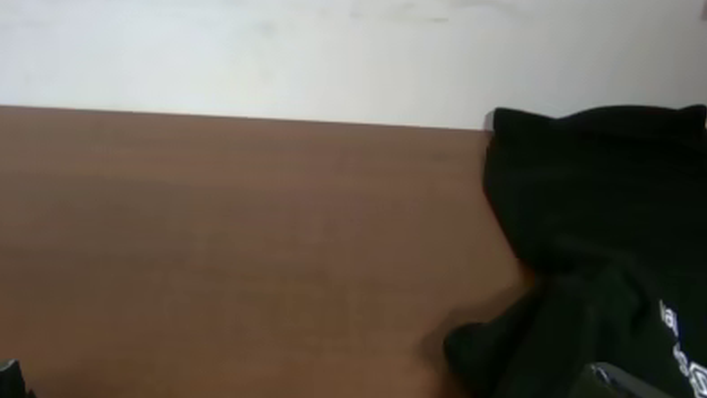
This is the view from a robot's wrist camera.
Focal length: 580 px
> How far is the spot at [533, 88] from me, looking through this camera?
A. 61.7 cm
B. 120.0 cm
A
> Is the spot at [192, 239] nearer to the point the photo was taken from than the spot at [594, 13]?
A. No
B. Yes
B
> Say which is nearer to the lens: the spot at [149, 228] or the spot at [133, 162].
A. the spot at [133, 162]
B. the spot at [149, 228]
B
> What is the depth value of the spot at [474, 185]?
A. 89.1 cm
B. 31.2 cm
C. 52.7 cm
C
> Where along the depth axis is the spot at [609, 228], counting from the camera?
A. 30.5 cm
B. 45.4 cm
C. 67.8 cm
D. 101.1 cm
B
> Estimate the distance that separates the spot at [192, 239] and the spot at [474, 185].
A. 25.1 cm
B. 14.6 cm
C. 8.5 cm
A
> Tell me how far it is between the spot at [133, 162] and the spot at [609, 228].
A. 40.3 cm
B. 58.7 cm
A
